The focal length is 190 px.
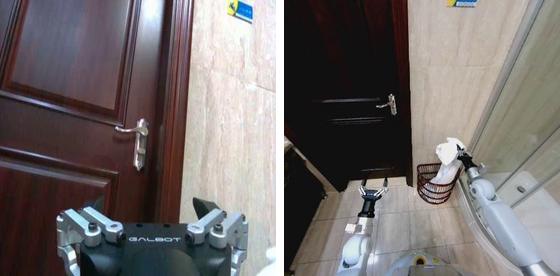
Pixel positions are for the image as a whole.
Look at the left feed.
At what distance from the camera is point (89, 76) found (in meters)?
0.682

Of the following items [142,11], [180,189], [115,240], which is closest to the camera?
[115,240]

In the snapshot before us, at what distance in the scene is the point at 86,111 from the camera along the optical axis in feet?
2.165

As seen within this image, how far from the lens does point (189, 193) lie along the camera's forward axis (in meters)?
0.592

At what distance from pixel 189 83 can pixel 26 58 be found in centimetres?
56.6

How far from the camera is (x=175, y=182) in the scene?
1.877 feet

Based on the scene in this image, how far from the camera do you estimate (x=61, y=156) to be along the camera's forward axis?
24.39 inches

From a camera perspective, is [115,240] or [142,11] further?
[142,11]

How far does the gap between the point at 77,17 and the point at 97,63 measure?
155 mm

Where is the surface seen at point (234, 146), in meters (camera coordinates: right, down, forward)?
(0.342, 0.022, 0.653)

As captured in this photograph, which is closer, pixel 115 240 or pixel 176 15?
pixel 115 240

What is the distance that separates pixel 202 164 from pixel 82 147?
0.409m

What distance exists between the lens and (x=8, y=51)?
0.631 m

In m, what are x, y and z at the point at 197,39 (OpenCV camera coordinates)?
(0.221, -0.276, 0.690)

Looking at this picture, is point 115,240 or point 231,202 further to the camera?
point 231,202

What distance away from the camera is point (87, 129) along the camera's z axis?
651 mm

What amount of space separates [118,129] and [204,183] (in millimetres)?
326

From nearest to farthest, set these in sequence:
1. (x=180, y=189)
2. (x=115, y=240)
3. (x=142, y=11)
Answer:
(x=115, y=240) → (x=180, y=189) → (x=142, y=11)

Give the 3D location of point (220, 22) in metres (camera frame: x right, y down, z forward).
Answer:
(0.323, -0.340, 0.725)

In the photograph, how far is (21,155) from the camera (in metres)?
0.594

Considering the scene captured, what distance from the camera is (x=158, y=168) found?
0.611m

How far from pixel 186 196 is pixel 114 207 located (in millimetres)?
240

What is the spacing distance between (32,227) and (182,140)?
1.672ft
